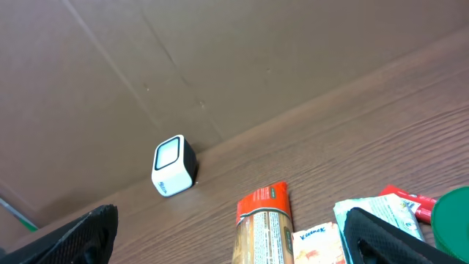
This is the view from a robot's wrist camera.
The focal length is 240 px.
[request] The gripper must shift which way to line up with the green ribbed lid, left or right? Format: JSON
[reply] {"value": "right"}
